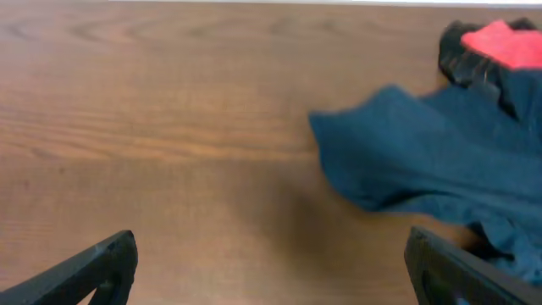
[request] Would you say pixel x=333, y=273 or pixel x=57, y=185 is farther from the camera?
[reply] Pixel x=57, y=185
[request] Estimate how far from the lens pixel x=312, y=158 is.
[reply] Approx. 334 millimetres
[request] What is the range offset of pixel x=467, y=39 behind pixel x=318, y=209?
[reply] Approx. 135 millimetres
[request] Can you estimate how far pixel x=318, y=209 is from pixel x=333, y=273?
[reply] Approx. 65 millimetres
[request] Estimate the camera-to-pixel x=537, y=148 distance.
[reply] Approx. 327 millimetres
